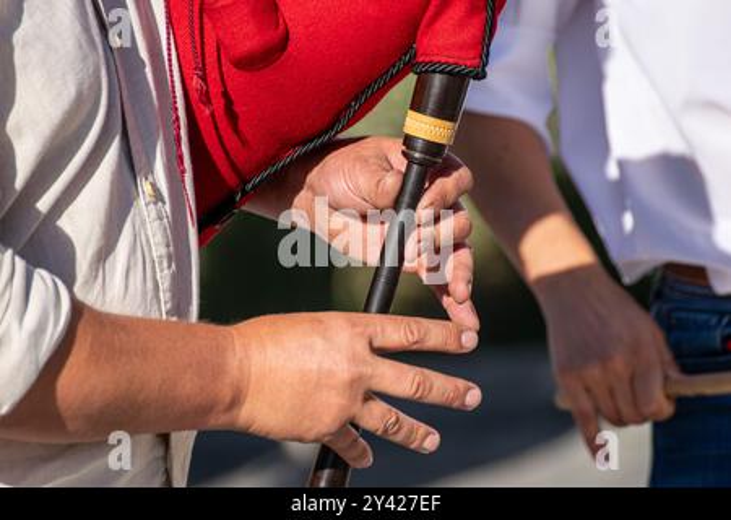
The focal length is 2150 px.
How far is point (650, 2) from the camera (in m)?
2.05
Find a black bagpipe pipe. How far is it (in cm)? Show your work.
Pixel: (423, 161)
Endpoints: (322, 486), (445, 77)
Size in pixels = √((445 - 322)² + (486 - 77)²) = 427 px
Actual size ≈ 33.3 cm
Distance from the camera = focal length × actual size / size in pixels = 2150 × 33.3 / 427 = 167.7 cm
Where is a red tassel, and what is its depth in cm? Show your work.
Pixel: (202, 91)
Endpoints: (197, 70), (210, 114)
Size in pixels = √((210 - 197)² + (114 - 70)²) = 46 px
Actual size ≈ 3.5 cm
Distance from the camera = focal length × actual size / size in pixels = 2150 × 3.5 / 46 = 163.6 cm
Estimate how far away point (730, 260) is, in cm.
205.8
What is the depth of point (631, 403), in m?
2.10
